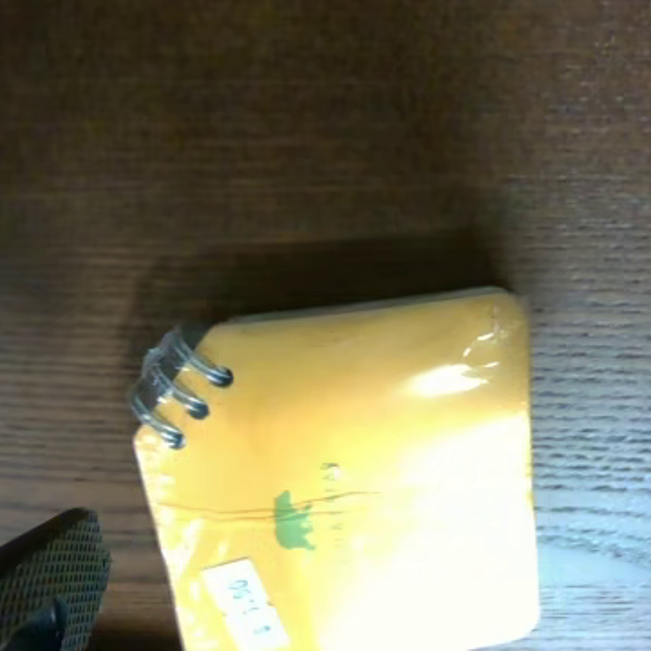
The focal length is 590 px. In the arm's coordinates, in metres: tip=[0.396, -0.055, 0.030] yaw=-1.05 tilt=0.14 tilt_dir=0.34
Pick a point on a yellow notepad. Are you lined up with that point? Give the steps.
Yellow notepad: at (355, 472)
Where the gripper would land: (384, 479)
Gap right in the picture ≈ -0.005 m
Gap up in the picture ≈ 0.001 m
Picture right, in the arm's axes = (cos(yaw), sin(yaw)) = (cos(-1.05), sin(-1.05)) = (0.498, -0.867)
Picture up, in the arm's axes = (-sin(yaw), cos(yaw)) = (0.867, 0.498)
Move = gap right × picture right + gap up × picture up = -0.005 × (0.498, -0.867) + 0.001 × (0.867, 0.498) = (-0.002, 0.005) m
New position = tip + move = (0.396, -0.055) + (-0.002, 0.005) = (0.394, -0.050) m
Length of the move = √((-0.002)² + 0.005²) = 0.005 m
Lined up (within 0.02 m)? 0.005 < 0.02, so yes
